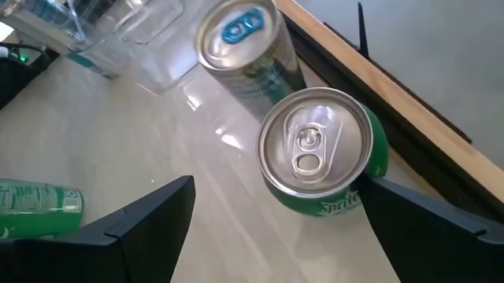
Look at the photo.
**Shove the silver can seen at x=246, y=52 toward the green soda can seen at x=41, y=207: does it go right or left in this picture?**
left

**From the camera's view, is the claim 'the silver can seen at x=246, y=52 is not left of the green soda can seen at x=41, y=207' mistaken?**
no

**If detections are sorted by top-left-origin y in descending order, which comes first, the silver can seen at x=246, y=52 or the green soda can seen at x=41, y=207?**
the green soda can

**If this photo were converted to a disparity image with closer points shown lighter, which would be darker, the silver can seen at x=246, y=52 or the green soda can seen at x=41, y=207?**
the green soda can

